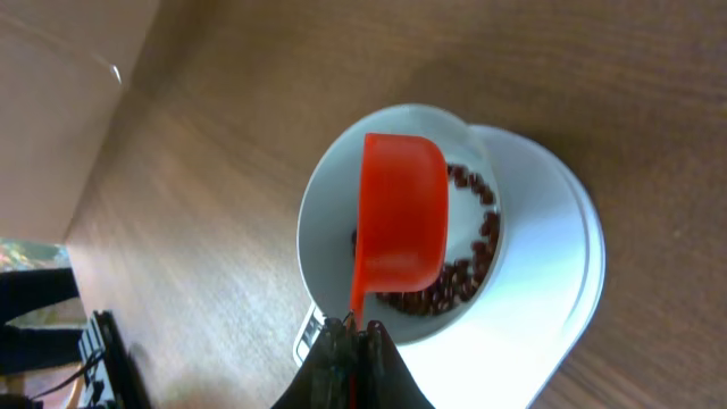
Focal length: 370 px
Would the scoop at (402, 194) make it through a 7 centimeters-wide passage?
Yes.
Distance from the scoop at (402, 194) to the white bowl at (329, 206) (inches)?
~4.3 inches.
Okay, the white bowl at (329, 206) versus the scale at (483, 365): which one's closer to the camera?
The scale.
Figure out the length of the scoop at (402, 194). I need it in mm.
~57 millimeters.
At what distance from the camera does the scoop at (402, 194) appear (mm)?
~125 millimeters.
